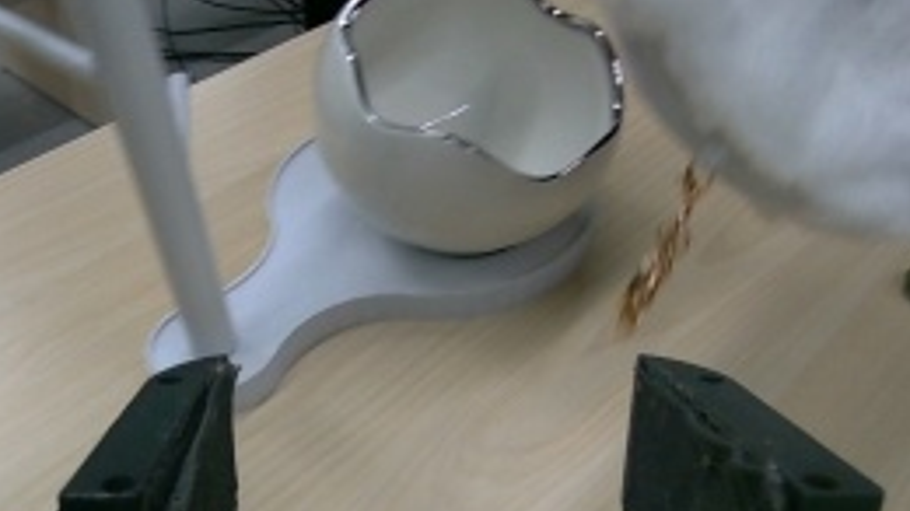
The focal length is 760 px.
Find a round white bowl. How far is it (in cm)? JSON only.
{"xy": [470, 78], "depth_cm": 36.7}
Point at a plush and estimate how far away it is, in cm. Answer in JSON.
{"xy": [841, 61], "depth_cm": 19.5}
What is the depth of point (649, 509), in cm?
9.8
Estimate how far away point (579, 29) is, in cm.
34.3
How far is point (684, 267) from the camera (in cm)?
36.0
